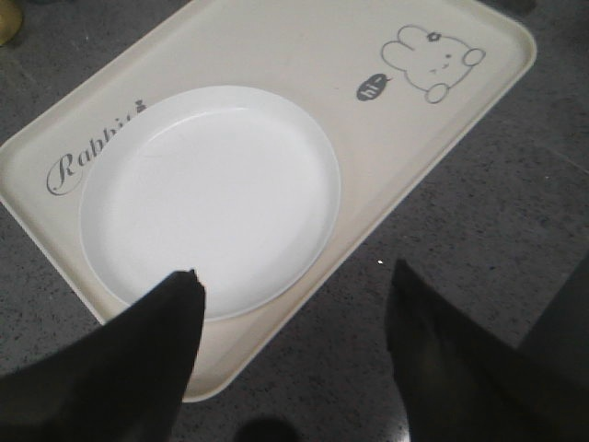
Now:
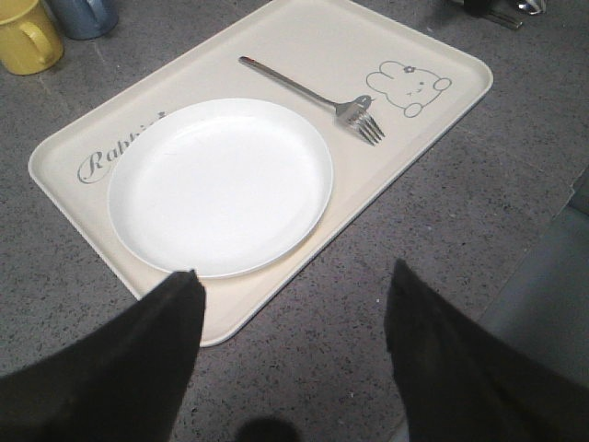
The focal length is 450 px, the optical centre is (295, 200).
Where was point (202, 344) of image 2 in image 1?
[192, 400]
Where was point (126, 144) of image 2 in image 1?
[100, 143]
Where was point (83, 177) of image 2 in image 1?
[52, 187]
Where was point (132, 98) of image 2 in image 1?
[105, 82]
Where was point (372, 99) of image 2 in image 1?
[388, 79]
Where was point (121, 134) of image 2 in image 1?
[93, 131]
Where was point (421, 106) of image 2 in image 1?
[447, 87]
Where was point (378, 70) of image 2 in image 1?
[396, 38]
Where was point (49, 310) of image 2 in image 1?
[24, 352]
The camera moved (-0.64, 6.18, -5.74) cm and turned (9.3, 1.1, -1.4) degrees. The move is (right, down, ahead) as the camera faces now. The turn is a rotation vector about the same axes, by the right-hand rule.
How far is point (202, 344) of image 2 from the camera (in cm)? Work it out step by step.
In image 1: (192, 400)
Lens distortion: small
With the camera's turn undone = (192, 400) rotated by (-9.3, -1.1, 1.4) degrees = (167, 493)
Disparity in y = 493 - 344 = 149 px
Pixels from centre = 493 - 200 = 293 px
Depth = (focal length · move down - pixels from centre · move ahead) / disparity = (450 · 6.18 - 293 · (-5.74)) / 149 = (2781 - (-1681.82)) / 149 = 4462.82 / 149 = 30.0 cm
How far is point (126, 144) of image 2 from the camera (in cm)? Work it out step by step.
In image 1: (100, 143)
Lens distortion: small
With the camera's turn undone = (100, 143) rotated by (-9.3, -1.1, 1.4) degrees = (92, 211)
Disparity in y = 211 - 144 = 67 px
Pixels from centre = 211 - 200 = 11 px
Depth = (focal length · move down - pixels from centre · move ahead) / disparity = (450 · 6.18 - 11 · (-5.74)) / 67 = (2781 - (-63.14)) / 67 = 2844.14 / 67 = 42.4 cm
